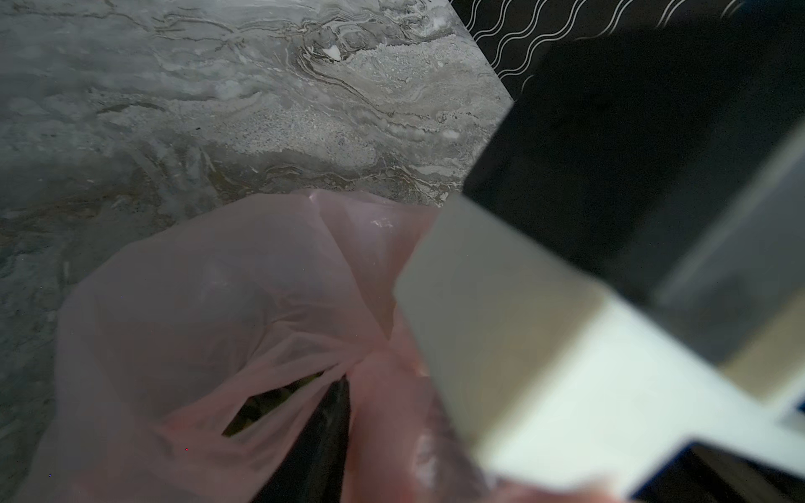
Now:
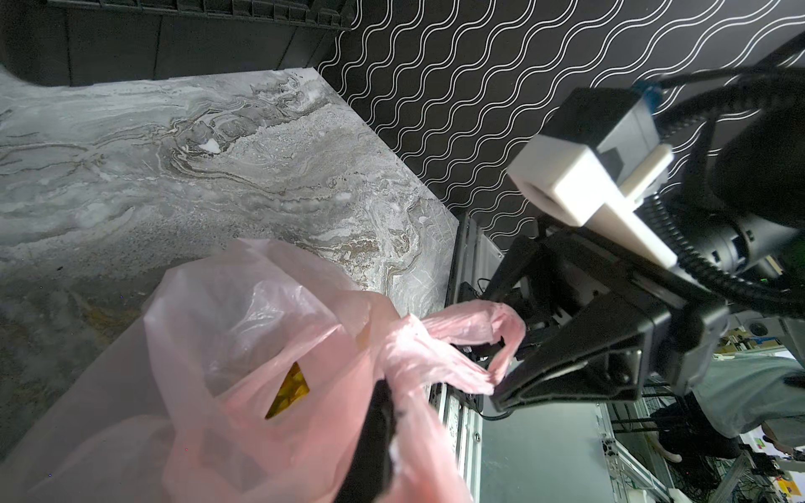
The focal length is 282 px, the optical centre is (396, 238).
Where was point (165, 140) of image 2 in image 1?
[295, 37]
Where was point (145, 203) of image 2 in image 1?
[270, 91]
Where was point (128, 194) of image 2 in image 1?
[258, 79]
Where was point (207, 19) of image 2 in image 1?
out of view
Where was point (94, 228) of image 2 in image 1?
[228, 102]
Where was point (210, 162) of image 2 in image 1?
[330, 68]
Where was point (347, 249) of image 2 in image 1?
[445, 190]
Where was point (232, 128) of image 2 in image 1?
[354, 39]
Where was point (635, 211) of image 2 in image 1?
out of view
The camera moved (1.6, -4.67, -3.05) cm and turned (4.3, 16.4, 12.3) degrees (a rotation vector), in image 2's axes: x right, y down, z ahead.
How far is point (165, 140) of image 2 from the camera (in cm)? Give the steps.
Match in image 1: (295, 37)
Lens distortion: small, but non-square pixels can throw off triangulation
Depth by eye ~ 29.8 cm
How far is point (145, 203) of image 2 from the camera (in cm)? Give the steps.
Match in image 1: (270, 91)
Lens distortion: small, but non-square pixels can throw off triangulation
Depth by eye ~ 26.1 cm
